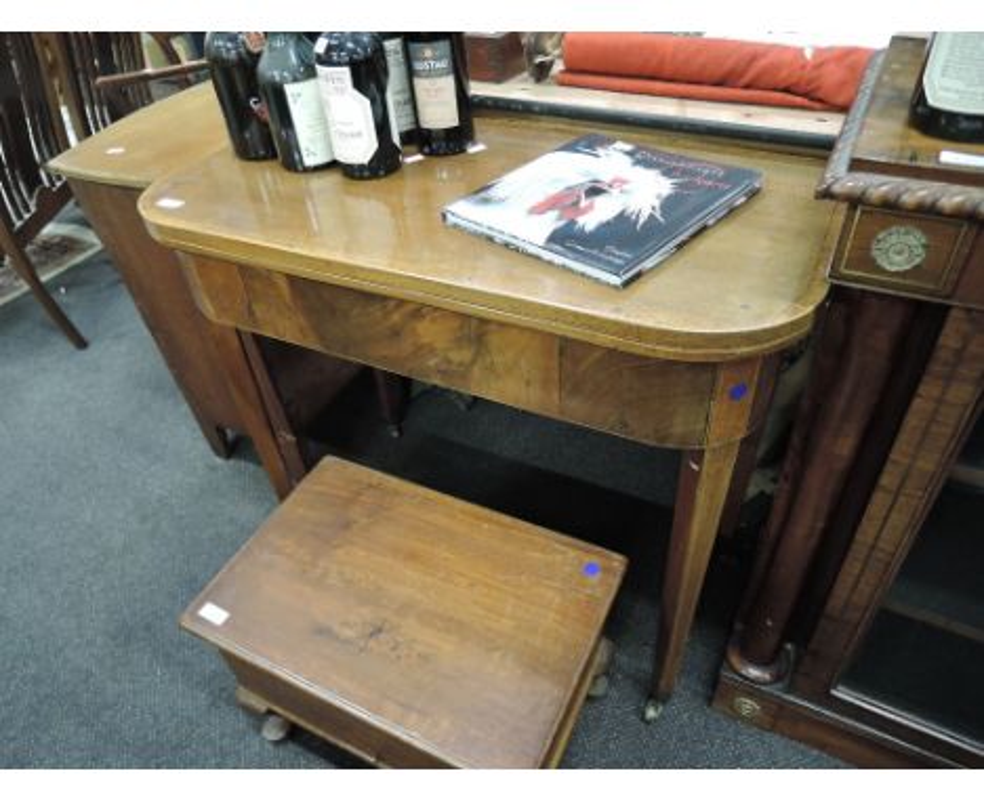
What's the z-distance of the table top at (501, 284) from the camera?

95.2 centimeters

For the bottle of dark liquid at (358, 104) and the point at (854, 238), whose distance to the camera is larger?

the bottle of dark liquid at (358, 104)

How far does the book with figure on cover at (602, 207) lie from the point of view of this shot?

101.8 centimeters

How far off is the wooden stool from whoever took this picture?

115.7 centimeters

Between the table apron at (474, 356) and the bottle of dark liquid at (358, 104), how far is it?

34.7 centimeters

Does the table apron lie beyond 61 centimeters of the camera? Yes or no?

yes

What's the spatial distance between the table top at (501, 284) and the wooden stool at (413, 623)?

47.1 centimeters

